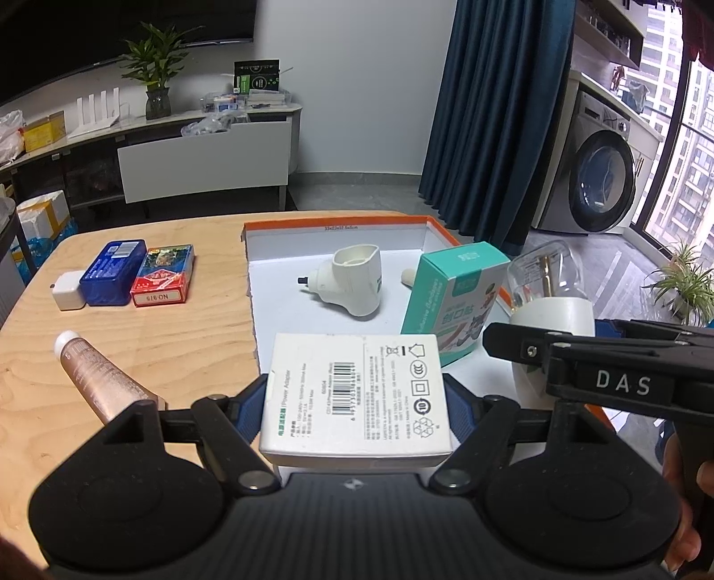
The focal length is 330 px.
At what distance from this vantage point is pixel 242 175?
1040mm

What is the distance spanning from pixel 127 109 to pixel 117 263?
1.34 metres

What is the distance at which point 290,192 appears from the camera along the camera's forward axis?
1.51 m

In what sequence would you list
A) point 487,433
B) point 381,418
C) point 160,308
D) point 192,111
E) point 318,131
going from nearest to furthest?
point 487,433 < point 381,418 < point 160,308 < point 192,111 < point 318,131

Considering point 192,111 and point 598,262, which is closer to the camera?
point 192,111

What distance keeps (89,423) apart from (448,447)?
258 mm

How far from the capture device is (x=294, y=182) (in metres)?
1.61

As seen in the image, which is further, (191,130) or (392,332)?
(191,130)

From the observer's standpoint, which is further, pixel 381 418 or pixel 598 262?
pixel 598 262

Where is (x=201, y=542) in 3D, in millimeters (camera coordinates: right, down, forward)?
(-26, 39, 40)

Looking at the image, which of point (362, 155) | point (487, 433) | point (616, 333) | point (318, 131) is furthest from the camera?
point (362, 155)

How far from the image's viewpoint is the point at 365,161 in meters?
1.64

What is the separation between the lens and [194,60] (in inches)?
40.48

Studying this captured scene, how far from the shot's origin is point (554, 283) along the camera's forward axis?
0.543 ft

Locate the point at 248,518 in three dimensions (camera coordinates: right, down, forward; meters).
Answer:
(-0.019, 0.038, 0.048)

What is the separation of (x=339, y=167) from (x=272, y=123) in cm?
71.3

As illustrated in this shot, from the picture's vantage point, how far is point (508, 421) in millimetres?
82

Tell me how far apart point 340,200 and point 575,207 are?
1161mm

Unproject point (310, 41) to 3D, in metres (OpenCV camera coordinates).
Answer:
(-0.207, -1.183, 1.135)

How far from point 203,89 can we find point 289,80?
15.54 inches

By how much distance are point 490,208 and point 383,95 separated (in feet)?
2.57

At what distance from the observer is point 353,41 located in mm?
1176

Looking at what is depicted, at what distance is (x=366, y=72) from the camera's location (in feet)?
4.28
